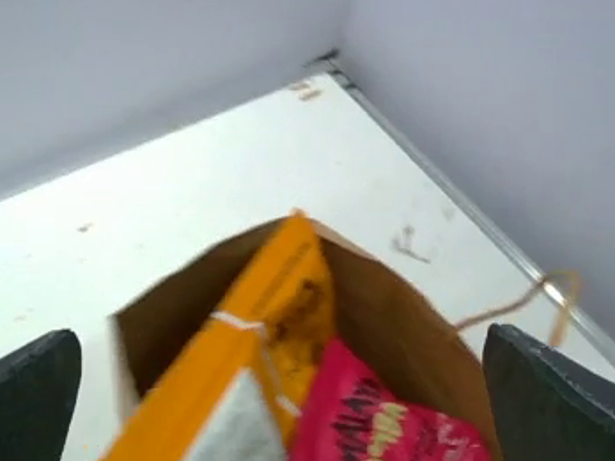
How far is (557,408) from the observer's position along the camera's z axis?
4.12 inches

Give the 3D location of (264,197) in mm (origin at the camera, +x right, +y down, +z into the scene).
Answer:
(-44, -35, 733)

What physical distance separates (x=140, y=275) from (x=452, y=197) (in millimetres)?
358

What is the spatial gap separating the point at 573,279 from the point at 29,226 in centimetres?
57.4

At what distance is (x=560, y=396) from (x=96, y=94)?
0.651 metres

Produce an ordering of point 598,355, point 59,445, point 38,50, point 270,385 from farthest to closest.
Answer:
point 598,355
point 38,50
point 270,385
point 59,445

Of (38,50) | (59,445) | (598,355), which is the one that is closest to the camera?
(59,445)

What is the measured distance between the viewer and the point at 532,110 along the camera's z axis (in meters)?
0.724

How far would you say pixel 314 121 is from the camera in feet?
2.665

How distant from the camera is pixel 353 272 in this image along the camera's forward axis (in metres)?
0.344

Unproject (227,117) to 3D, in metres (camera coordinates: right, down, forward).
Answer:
(-0.091, -0.129, 0.791)

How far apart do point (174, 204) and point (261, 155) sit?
11.8 cm

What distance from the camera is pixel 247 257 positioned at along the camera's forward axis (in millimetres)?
367

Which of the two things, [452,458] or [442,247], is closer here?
[452,458]

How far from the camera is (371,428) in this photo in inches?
12.68

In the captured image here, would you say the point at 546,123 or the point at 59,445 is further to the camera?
the point at 546,123

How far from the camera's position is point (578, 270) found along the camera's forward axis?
2.517ft

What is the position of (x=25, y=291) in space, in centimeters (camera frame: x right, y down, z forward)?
(-25.3, 5.5, 62.4)

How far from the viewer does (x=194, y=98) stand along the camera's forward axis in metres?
0.786

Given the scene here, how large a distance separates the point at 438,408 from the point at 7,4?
45.5 cm

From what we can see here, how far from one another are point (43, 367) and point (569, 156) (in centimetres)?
67.4

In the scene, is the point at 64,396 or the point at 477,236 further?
the point at 477,236

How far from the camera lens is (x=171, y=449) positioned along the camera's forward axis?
250mm
